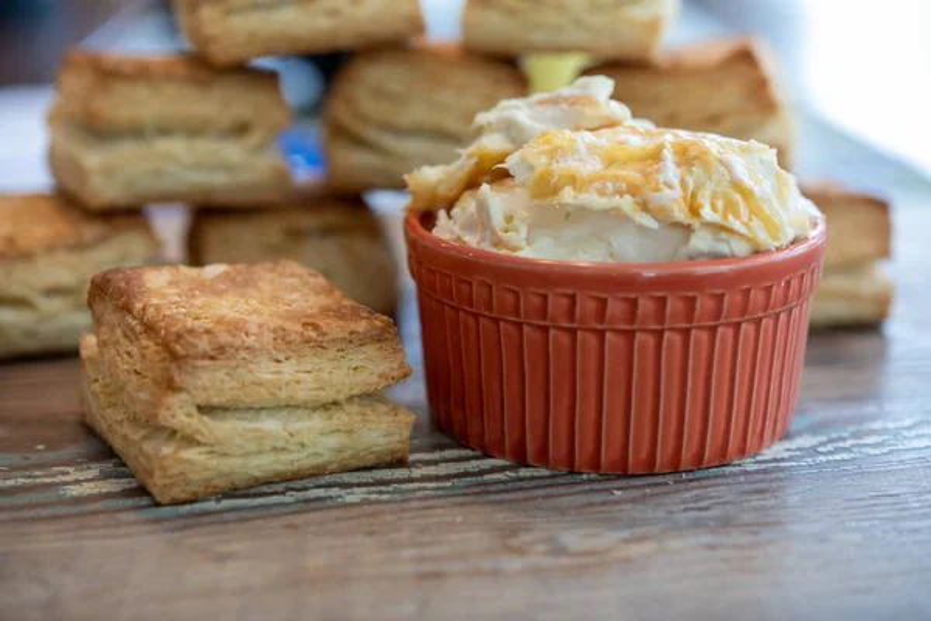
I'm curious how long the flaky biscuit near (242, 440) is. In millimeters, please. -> 69mm
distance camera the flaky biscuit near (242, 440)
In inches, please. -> 14.1in
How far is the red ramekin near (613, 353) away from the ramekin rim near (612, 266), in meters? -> 0.021m
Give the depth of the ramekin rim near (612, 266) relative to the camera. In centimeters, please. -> 35.5cm
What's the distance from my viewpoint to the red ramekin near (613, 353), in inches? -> 14.4in
